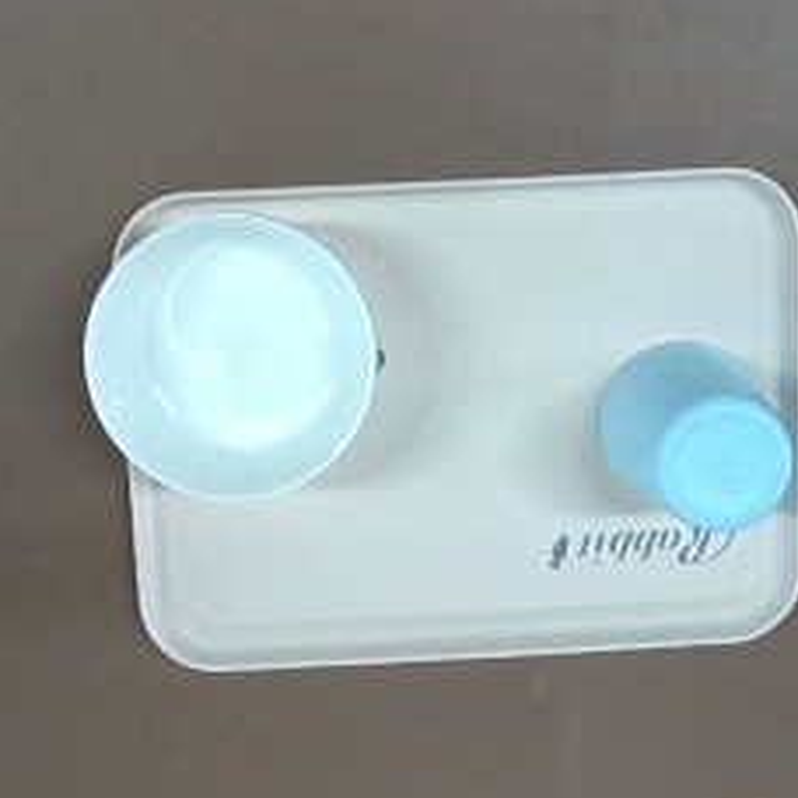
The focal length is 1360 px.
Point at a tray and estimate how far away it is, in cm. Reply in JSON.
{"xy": [467, 533], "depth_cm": 62.5}
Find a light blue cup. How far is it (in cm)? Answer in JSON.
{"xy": [691, 435], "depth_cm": 52.6}
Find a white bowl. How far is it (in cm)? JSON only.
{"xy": [232, 337], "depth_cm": 59.1}
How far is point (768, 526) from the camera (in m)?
0.627
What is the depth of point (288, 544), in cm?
62.3
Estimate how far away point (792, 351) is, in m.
0.615
